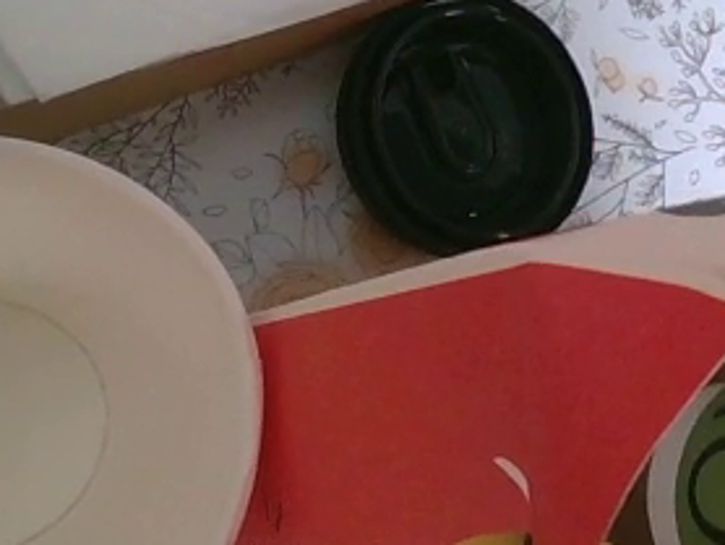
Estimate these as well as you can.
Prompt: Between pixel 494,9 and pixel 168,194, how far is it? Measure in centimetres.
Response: approx. 12.3 cm

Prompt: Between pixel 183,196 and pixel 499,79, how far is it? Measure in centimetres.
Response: approx. 11.5 cm

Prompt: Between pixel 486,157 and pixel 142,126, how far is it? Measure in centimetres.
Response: approx. 11.3 cm

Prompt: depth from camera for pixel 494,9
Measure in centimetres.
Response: approx. 34.0 cm

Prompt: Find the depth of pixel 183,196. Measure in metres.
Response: approx. 0.335 m

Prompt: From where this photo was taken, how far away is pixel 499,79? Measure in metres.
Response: approx. 0.355 m

